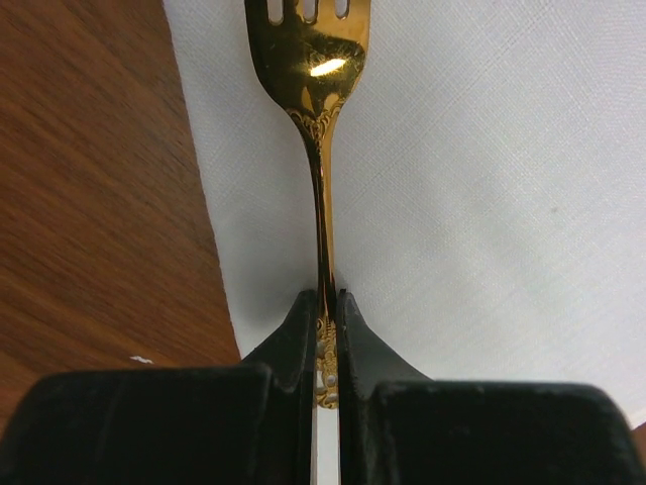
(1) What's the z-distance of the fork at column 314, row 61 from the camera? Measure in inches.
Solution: Around 3.5in
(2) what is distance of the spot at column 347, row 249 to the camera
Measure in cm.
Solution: Around 13.9cm
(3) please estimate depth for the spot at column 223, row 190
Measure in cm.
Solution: Around 12.2cm
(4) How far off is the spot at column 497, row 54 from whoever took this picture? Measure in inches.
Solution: Around 4.2in
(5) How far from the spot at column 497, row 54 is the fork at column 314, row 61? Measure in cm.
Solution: Around 5.2cm
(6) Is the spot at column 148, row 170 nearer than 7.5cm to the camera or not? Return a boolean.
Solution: False
